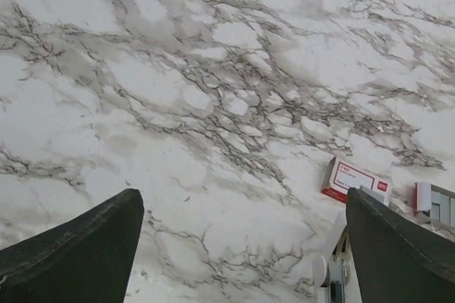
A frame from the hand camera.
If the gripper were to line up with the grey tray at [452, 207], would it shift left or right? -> Right
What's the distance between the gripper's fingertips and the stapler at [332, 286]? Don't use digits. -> Twenty-four centimetres
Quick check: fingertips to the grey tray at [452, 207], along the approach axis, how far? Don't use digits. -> Fifteen centimetres
